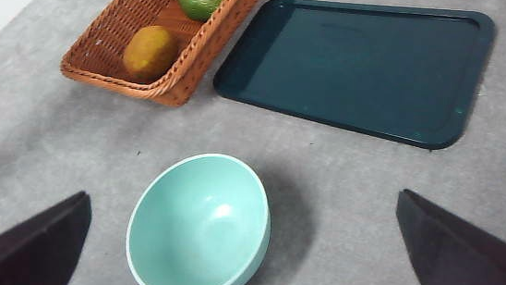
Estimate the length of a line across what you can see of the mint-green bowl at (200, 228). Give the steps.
Real size ≈ 12.0 cm
Edge pixels: (127, 228), (271, 228)
Size in the image = 271 - 127 = 144 px
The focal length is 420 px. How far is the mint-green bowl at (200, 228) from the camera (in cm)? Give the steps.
Depth = focal length * real size / size in the image = 420 * 12.0 / 144 = 35.0 cm
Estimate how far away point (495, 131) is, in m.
0.344
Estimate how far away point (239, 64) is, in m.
0.494
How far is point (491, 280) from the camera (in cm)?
8.2
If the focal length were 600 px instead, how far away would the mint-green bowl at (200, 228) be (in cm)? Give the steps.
Depth = focal length * real size / size in the image = 600 * 12.0 / 144 = 50.0 cm
